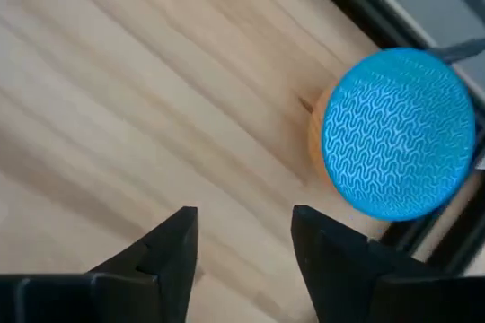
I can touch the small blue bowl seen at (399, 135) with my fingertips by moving 11.3 cm right, 0.3 cm up and 10.0 cm forward.
